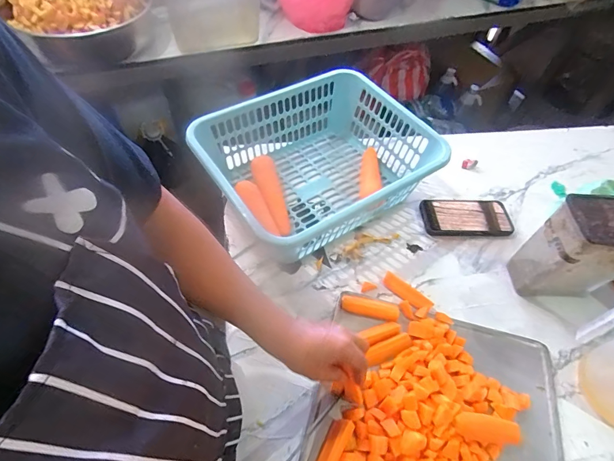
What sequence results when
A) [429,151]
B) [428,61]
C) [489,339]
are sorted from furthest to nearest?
[428,61]
[429,151]
[489,339]

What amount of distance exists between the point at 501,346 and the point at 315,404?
0.30 m

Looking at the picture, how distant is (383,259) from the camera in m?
0.65

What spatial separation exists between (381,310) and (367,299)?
0.03 m

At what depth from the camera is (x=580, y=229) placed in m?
0.50

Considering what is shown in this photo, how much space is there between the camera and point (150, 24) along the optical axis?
1.01m

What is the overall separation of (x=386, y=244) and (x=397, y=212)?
8.9cm

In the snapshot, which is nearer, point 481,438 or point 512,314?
point 481,438

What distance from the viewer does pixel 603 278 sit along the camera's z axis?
570 mm

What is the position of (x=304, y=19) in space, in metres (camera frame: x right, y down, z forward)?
(-0.006, -0.654, 1.131)

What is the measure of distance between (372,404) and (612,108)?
233.3 centimetres

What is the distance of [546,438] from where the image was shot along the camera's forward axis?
0.50 m

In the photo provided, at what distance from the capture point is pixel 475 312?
0.60 meters

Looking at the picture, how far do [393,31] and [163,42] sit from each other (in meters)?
0.71

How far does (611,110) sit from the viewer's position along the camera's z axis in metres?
1.98

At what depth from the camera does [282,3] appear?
1157 millimetres

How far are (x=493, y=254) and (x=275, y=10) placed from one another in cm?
98.6

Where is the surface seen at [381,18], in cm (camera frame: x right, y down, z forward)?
(24.2, -68.7, 118.2)

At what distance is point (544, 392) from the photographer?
1.719ft

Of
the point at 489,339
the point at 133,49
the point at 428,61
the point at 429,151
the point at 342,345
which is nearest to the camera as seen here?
the point at 342,345

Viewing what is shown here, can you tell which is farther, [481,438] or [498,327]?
[498,327]

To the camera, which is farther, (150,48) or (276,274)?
(150,48)

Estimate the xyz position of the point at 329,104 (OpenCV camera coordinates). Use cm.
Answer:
(4.9, -28.0, 81.0)
